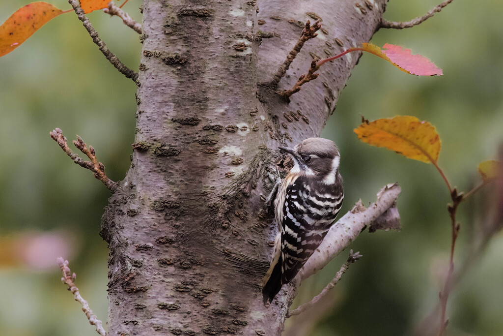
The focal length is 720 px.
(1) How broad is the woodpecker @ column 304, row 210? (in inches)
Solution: roughly 2.0in
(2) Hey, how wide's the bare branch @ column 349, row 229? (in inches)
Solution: roughly 0.7in
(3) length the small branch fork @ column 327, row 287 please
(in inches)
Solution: roughly 2.7in
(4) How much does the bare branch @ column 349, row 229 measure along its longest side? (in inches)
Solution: roughly 3.9in
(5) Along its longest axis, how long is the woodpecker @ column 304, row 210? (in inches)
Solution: roughly 5.4in
